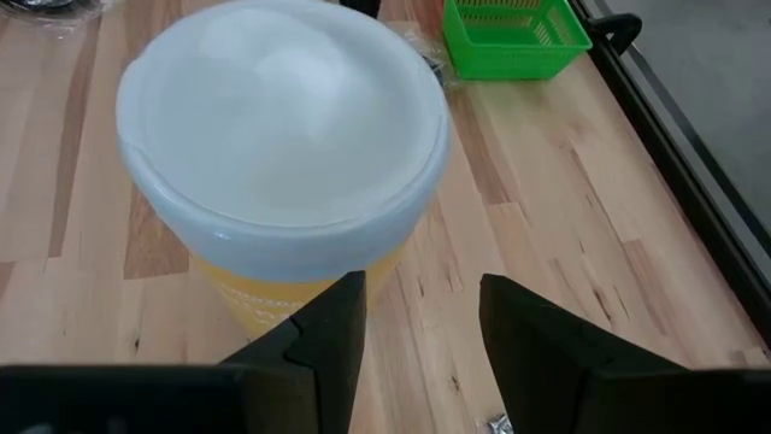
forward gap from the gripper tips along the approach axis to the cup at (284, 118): 3.1 cm
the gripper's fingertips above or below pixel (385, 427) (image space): above
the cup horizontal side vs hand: left
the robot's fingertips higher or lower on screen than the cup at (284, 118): lower
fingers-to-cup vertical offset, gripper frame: up: 4.2 cm
